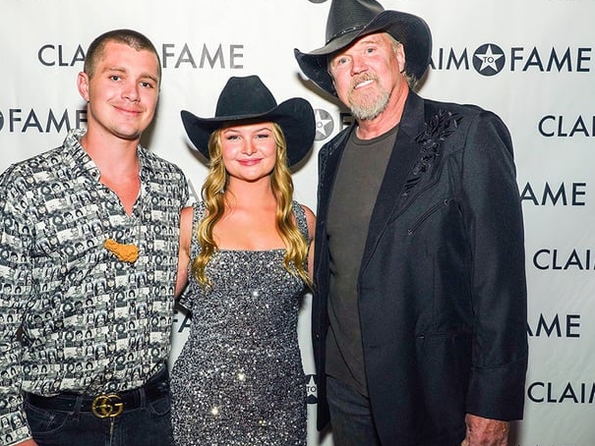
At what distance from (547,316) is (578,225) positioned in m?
0.43

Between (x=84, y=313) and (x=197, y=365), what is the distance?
0.45 metres

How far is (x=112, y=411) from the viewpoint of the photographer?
6.16 ft

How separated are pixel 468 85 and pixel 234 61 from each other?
1.03 meters

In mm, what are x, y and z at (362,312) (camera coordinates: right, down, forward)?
(198, 277, 1912)

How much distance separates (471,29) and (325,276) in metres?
1.35

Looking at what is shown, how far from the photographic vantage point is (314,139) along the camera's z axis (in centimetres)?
245

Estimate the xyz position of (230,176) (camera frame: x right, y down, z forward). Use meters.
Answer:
(-0.25, -0.17, 2.28)

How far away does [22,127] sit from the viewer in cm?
262

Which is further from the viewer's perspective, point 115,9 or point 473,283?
point 115,9

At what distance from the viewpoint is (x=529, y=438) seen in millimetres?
2940

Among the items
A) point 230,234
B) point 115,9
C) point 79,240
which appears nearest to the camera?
point 79,240

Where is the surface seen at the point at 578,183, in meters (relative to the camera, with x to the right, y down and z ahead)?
(1.24, -0.18, 2.81)

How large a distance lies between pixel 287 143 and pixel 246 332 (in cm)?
76

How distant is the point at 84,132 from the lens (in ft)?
6.59

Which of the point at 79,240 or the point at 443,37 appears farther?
the point at 443,37

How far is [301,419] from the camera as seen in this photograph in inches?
84.7

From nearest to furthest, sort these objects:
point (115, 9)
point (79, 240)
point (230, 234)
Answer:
point (79, 240) → point (230, 234) → point (115, 9)

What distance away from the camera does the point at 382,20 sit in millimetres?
2084

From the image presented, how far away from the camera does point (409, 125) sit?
2010 millimetres

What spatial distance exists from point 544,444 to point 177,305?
5.95 feet

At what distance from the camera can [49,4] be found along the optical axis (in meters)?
2.57
